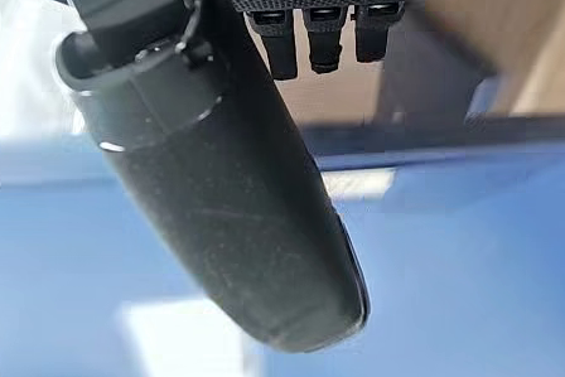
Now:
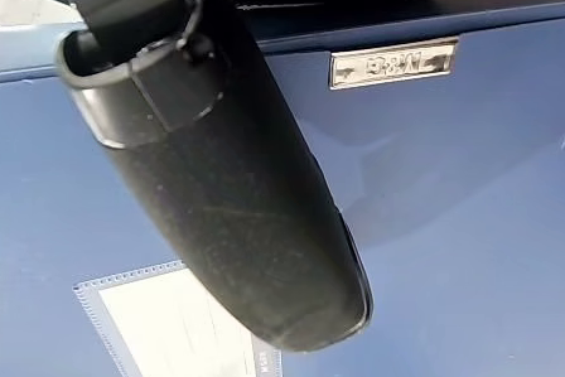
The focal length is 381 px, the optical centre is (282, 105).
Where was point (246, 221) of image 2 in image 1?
on the gripper
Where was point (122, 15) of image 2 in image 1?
on the gripper
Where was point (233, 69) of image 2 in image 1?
on the gripper
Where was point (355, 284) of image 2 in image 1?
on the gripper
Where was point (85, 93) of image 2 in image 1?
on the gripper
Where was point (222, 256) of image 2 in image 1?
on the gripper
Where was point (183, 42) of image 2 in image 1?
on the gripper
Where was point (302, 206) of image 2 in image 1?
on the gripper
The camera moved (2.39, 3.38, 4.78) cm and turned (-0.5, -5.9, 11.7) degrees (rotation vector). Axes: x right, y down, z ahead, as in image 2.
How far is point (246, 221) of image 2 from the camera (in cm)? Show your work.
In image 1: it moves with the camera, so can't triangulate
Depth by eye ≈ 6.4 cm
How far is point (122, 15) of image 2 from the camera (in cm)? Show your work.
In image 1: it moves with the camera, so can't triangulate
Depth by eye ≈ 5.5 cm
